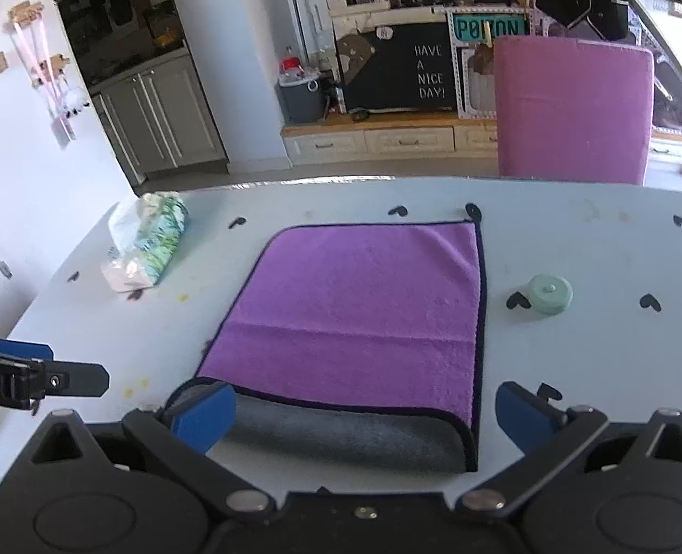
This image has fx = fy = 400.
nearer the camera? the surface at [166, 548] or the surface at [156, 30] the surface at [166, 548]
Estimate the distance between the camera and the surface at [432, 141]. 2.07 metres
How far is the surface at [166, 548] located from the surface at [259, 30]? 2.44 metres
Distance of the surface at [259, 30] from the lens? 1.95 metres
Length of the straight line joining the surface at [442, 168] and the surface at [432, 141]? 0.17 metres
Where along the depth axis is the surface at [188, 249], counting from the camera? 0.62 metres
What's the camera's distance to the surface at [323, 82]? 2.22 metres
Distance of the surface at [323, 82] relative to the surface at [156, 30]? 1.19 metres
